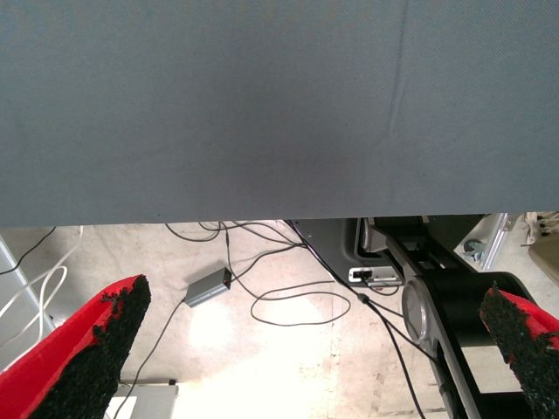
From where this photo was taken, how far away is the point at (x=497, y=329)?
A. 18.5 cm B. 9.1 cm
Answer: B.
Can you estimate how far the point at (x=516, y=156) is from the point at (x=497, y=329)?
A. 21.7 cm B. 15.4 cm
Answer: A.
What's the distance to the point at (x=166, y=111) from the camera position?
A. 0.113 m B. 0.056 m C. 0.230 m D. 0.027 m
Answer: C.
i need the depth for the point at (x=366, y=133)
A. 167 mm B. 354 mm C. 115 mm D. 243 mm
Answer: D.
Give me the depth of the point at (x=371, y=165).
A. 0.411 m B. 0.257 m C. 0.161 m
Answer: B.
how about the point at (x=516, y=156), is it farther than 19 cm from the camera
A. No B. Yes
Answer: B.
